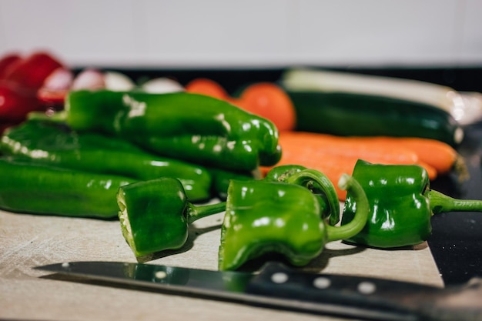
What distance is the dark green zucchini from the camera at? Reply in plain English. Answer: Maybe 618 millimeters.
